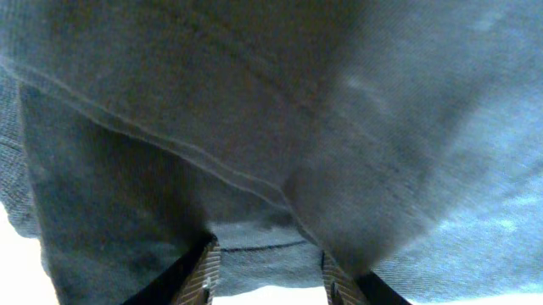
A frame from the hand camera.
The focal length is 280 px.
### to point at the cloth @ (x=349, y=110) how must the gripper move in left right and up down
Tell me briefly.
2.2 cm right and 4.9 cm up, roughly.

